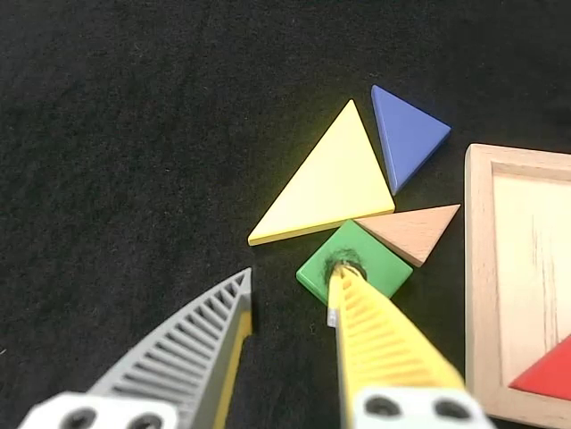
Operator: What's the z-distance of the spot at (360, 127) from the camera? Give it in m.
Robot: The spot at (360, 127) sits about 0.203 m away.
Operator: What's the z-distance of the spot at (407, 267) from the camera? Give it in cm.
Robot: Roughly 16.8 cm from the viewpoint.
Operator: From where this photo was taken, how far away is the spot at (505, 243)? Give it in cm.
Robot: About 17.7 cm.
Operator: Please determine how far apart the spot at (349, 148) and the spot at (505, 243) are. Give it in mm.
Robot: 80 mm or so.
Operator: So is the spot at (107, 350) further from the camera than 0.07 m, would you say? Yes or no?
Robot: Yes
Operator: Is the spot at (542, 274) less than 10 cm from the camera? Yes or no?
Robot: No
